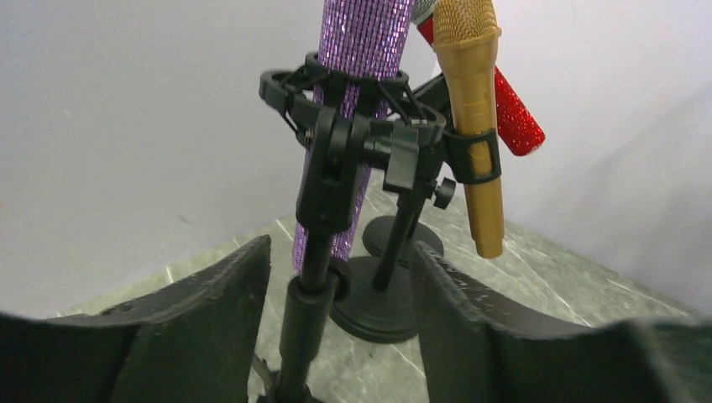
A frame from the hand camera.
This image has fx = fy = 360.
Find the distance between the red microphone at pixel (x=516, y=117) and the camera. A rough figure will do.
39 cm from the camera.
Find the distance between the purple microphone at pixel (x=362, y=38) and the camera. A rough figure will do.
16 cm from the camera.
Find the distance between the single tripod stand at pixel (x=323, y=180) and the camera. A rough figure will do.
12 cm from the camera.
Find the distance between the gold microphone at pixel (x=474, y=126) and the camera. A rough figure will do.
29 cm from the camera.
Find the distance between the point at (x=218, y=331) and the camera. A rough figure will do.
9 cm from the camera.
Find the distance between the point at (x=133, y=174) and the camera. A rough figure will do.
31 cm from the camera.
